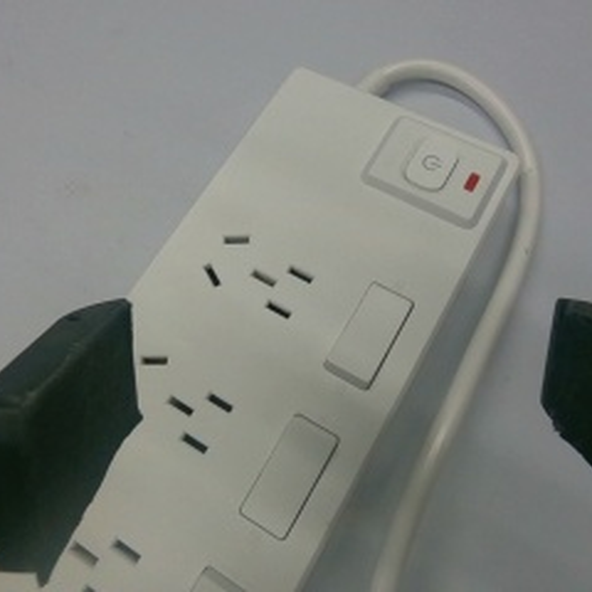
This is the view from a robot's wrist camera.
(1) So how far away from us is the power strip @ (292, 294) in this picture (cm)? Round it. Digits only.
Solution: 16
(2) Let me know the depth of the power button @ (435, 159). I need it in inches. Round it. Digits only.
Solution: 7
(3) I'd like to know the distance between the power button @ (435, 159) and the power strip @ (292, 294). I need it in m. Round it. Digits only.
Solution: 0.06
